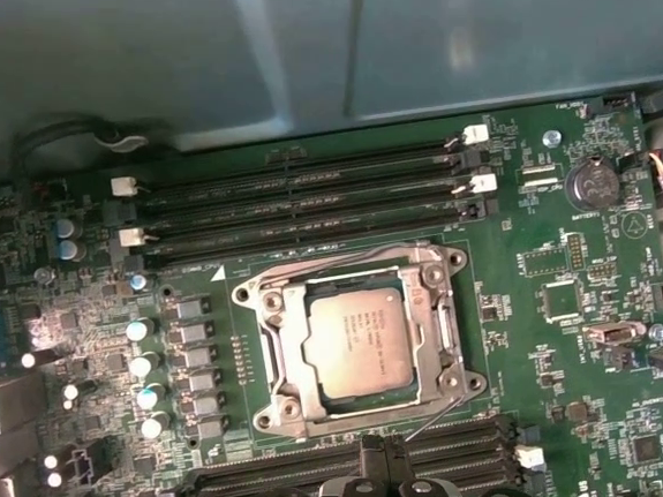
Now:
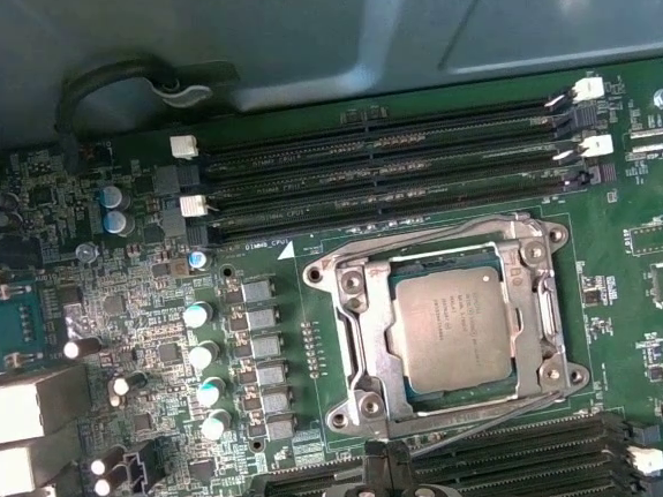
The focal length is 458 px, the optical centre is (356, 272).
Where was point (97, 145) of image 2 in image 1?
[53, 183]
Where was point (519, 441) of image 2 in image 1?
[423, 440]
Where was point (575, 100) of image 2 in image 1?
[466, 144]
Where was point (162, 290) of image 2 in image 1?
[110, 307]
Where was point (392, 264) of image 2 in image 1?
[308, 286]
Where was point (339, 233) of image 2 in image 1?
[264, 258]
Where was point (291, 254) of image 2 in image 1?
[222, 276]
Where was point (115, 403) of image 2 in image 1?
[68, 406]
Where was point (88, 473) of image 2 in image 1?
[43, 467]
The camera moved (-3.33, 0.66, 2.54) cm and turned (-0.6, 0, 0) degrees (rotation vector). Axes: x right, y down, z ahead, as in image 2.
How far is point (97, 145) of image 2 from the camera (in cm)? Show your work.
In image 1: (53, 183)
Lens distortion: small
Corrected for the turn = (53, 183) rotated by (0.6, 0, 0) degrees = (52, 178)
Parallax in x = 52 - 97 = -45 px
Pixels from centre = 52 - 356 = -304 px
Depth = (focal length * move right - pixels from centre * move ahead) / parallax = (458 * (-3.33) - (-304) * 2.54) / (-45) = (-1525.14 - (-772.16)) / (-45) = -752.98 / (-45) = 16.7 cm
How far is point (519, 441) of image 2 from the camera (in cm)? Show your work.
In image 1: (423, 440)
Lens distortion: small
Corrected for the turn = (423, 440) rotated by (0.6, 0, 0) degrees = (423, 435)
Parallax in x = 423 - 519 = -96 px
Pixels from centre = 423 - 356 = 67 px
Depth = (focal length * move right - pixels from centre * move ahead) / parallax = (458 * (-3.33) - 67 * 2.54) / (-96) = (-1525.14 - 170.18) / (-96) = -1695.32 / (-96) = 17.7 cm
